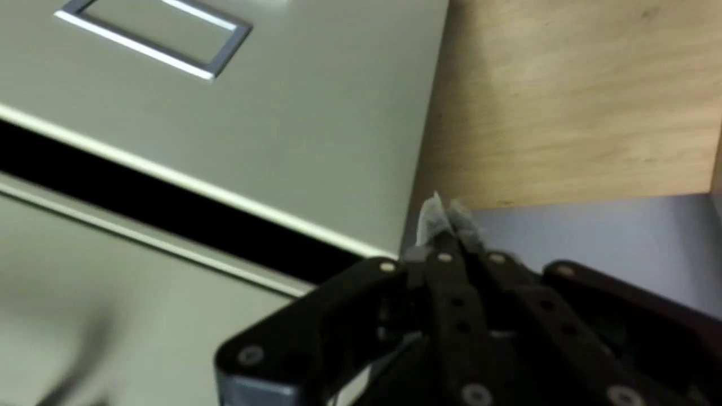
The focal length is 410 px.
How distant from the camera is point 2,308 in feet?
0.699

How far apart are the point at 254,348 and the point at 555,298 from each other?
0.071 m

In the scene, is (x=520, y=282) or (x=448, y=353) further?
(x=520, y=282)

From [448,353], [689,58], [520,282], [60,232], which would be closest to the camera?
[448,353]

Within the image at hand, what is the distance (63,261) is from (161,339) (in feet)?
0.224

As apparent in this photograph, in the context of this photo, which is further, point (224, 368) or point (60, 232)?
point (60, 232)

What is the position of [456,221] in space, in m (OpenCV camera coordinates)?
(0.035, 0.006, 0.156)

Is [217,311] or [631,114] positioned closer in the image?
[217,311]

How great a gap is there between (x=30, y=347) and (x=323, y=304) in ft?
0.651

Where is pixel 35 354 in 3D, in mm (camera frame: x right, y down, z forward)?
(-166, 76, 210)

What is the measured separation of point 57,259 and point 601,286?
0.848ft

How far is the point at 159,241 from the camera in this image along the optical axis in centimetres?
24.0

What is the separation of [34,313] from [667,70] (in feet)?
2.277

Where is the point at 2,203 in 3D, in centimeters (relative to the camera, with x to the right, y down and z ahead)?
(-20.0, -0.1, 23.0)

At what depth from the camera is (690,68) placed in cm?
53.3

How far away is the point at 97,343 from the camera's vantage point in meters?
0.219

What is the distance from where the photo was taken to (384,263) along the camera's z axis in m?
0.120

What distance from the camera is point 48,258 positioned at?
22.6cm

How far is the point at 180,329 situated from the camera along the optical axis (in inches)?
9.10

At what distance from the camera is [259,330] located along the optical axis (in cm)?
9.4

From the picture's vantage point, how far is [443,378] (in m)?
0.073

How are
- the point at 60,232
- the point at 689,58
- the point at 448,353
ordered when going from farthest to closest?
1. the point at 689,58
2. the point at 60,232
3. the point at 448,353

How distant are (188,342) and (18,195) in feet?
0.418
